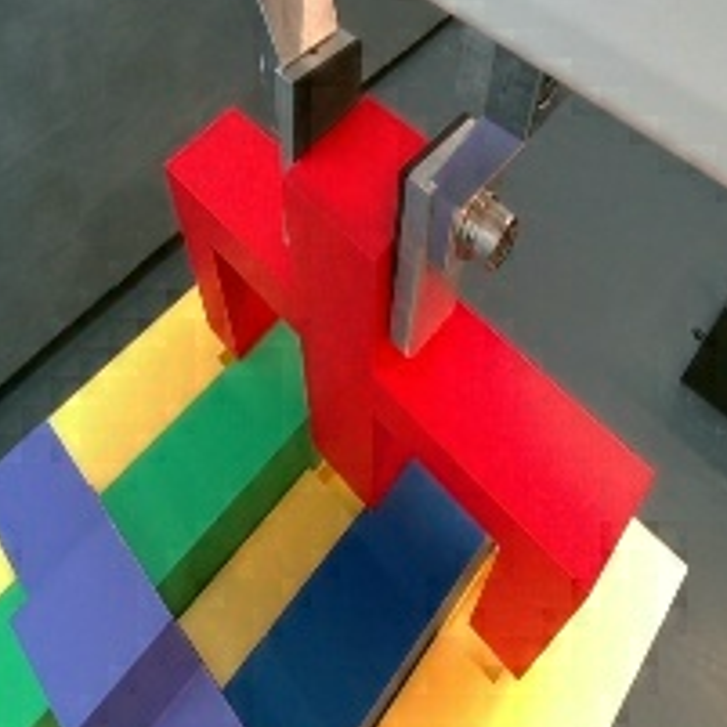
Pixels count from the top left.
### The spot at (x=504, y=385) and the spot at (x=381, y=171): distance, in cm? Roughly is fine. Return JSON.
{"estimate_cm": 5}

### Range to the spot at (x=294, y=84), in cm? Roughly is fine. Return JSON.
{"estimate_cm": 13}

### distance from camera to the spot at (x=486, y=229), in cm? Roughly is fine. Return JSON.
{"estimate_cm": 11}

